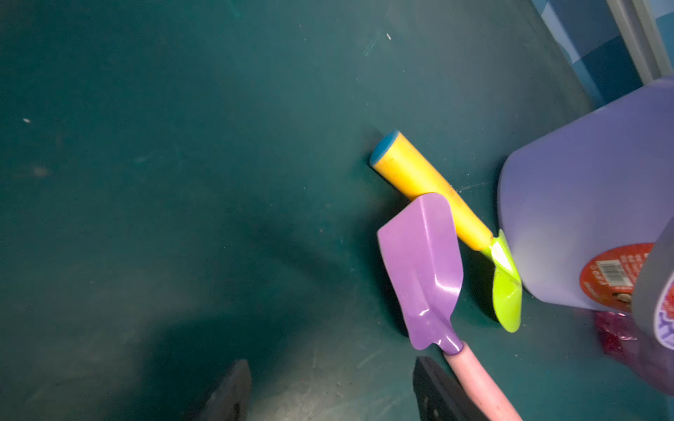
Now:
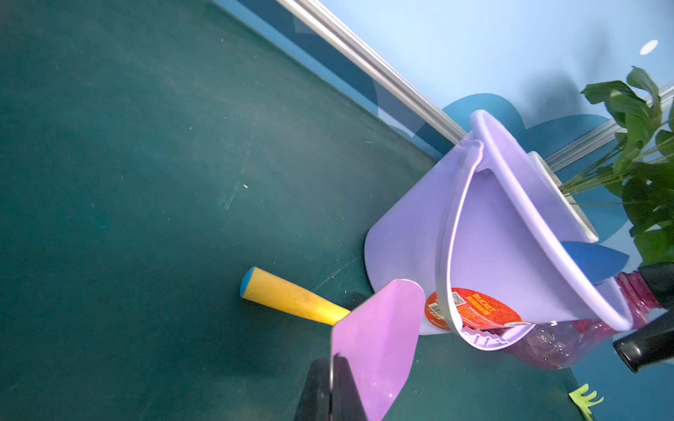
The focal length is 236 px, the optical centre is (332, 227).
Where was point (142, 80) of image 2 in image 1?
out of view
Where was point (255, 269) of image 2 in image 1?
[398, 136]
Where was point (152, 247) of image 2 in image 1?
[285, 65]
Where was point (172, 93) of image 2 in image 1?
out of view
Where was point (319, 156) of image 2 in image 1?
[471, 38]
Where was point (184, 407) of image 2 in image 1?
[299, 261]
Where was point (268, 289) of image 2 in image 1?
[409, 163]
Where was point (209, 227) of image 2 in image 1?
[345, 69]
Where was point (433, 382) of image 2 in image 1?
[535, 354]
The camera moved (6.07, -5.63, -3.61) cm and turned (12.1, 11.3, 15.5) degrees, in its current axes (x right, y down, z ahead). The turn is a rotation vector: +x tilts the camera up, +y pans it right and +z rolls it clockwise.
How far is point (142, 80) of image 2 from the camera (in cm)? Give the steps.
Same point in image 1: out of view, so can't triangulate
Depth by eye ≈ 22.5 cm
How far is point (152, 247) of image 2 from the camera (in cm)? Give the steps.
Same point in image 1: (285, 65)
Lens distortion: small, but non-square pixels can throw off triangulation
Depth by eye ≈ 17.2 cm
